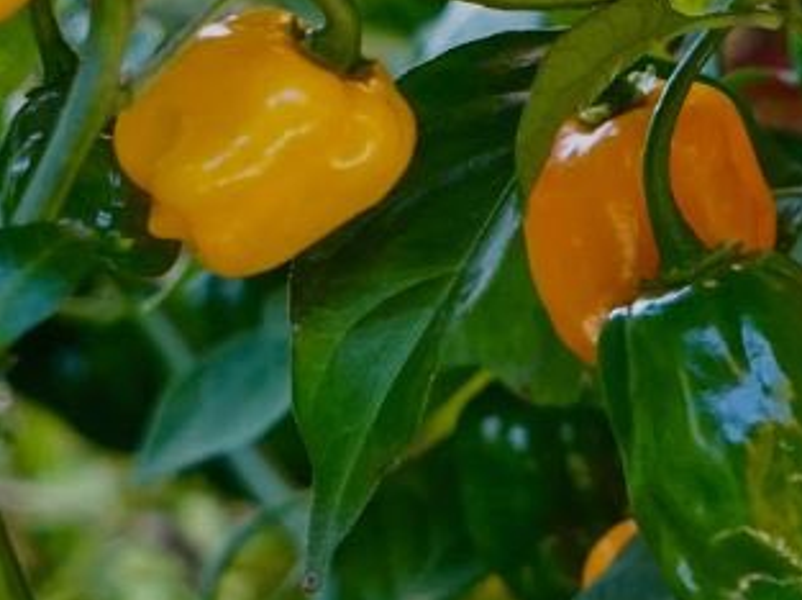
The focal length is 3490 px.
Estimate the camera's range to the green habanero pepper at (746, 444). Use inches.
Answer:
15.1 inches
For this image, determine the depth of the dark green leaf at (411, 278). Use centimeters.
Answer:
40.2 centimeters
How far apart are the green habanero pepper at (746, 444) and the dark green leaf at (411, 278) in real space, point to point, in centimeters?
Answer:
4.5 centimeters
